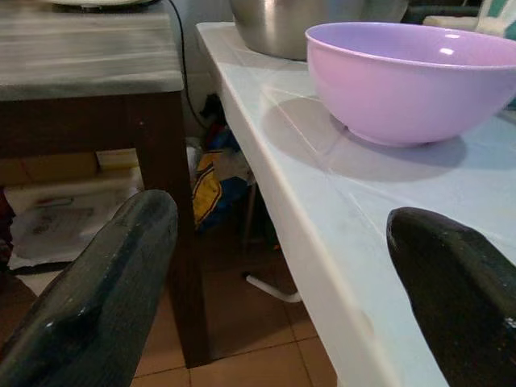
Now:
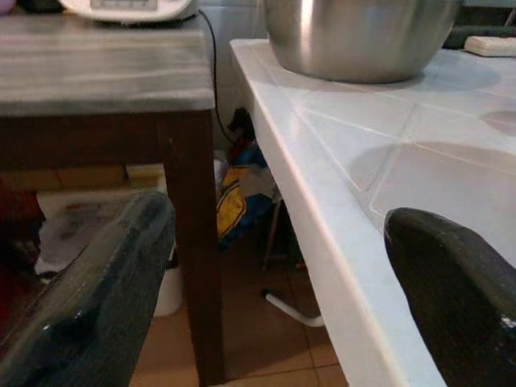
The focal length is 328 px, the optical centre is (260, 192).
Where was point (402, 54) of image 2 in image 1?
hidden
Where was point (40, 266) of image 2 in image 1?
[14, 261]
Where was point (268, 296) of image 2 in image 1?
[248, 278]
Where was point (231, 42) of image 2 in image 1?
[198, 25]
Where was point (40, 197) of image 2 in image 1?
[8, 192]
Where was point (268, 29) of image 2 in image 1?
[232, 10]
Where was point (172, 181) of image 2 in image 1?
[145, 166]
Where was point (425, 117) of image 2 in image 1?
hidden
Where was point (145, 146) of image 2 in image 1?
[116, 130]
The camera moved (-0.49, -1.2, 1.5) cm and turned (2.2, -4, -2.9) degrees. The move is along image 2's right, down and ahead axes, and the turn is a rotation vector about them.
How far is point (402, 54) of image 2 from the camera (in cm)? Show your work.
In image 1: hidden, so can't triangulate
Estimated depth ~ 36.9 cm
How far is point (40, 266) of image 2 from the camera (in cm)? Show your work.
In image 1: (14, 261)
Lens distortion: small
Without the rotation = (14, 261) rotated by (-2.2, 4, 2.9) degrees = (43, 259)
Shift in y = 259 - 266 = -7 px, too small to triangulate
Estimated depth ~ 73.7 cm
